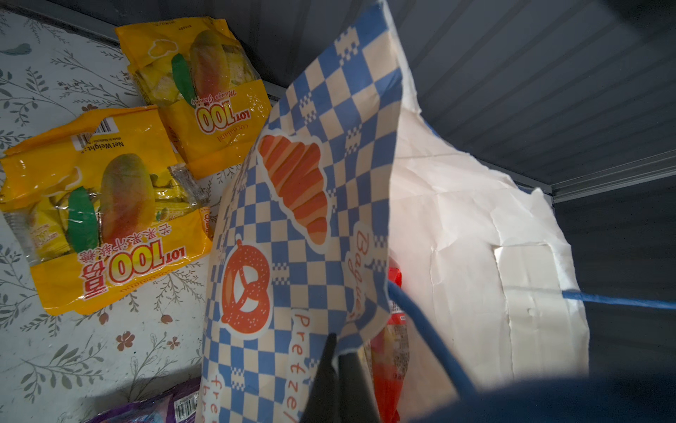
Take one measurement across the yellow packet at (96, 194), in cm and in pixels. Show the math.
Physical size ≈ 16.2 cm
Edge pixels: (65, 125), (139, 286)
Size in the image = √((139 − 65)² + (286 − 125)²) = 177 px
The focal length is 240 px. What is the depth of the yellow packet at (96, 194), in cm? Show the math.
Depth = focal length × physical size ÷ size in the image = 240 × 16.2 ÷ 177 = 22.0 cm
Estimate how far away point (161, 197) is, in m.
0.245
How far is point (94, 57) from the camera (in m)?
0.300
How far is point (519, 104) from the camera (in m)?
0.404
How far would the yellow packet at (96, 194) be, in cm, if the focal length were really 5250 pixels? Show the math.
Depth = focal length × physical size ÷ size in the image = 5250 × 16.2 ÷ 177 = 480.5 cm
